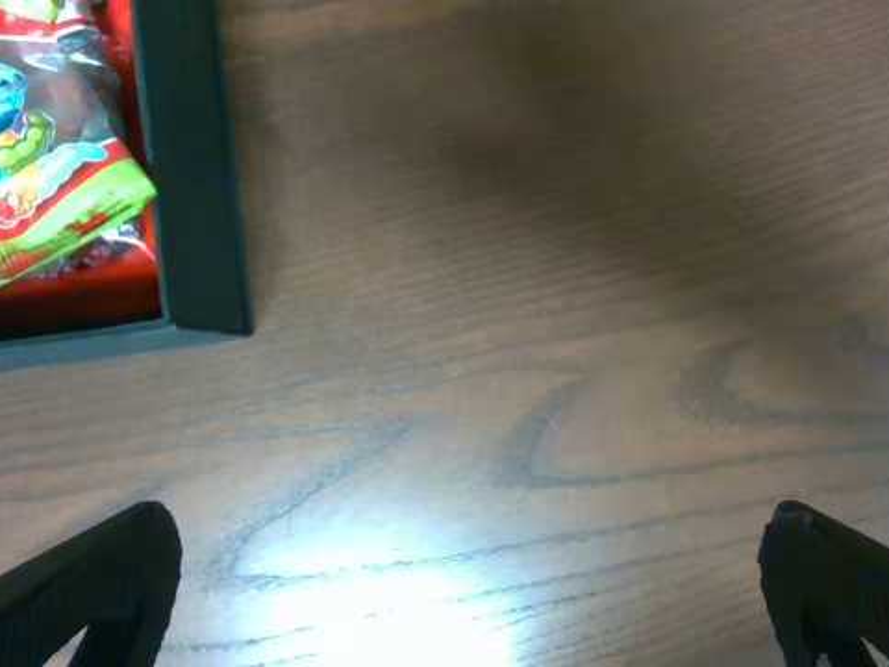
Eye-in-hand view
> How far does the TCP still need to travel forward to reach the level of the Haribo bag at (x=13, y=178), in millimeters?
116 mm
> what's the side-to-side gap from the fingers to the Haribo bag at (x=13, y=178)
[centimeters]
left by 14.2 cm
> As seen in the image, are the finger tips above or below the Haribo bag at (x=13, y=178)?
below
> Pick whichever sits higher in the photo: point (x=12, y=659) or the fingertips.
the fingertips
